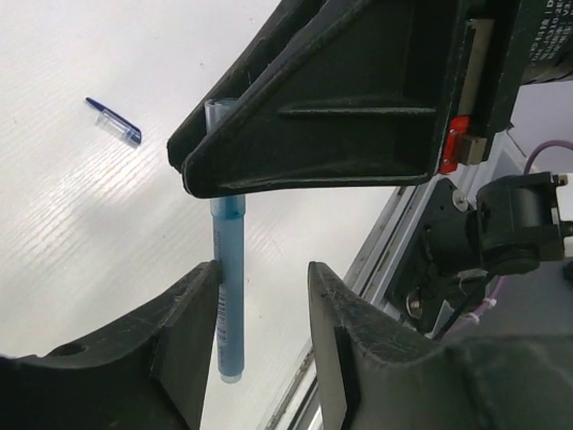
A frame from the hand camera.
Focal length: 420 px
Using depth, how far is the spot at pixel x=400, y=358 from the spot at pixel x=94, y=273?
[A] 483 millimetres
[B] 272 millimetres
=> B
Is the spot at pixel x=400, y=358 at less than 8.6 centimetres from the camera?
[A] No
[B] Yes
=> B
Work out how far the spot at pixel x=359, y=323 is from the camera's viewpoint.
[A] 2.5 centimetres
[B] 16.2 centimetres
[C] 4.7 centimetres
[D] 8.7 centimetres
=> D
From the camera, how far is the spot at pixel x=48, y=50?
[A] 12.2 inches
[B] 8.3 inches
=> A
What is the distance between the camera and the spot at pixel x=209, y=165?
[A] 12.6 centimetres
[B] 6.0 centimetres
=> A
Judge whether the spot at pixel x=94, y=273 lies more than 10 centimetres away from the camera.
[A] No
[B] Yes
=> B
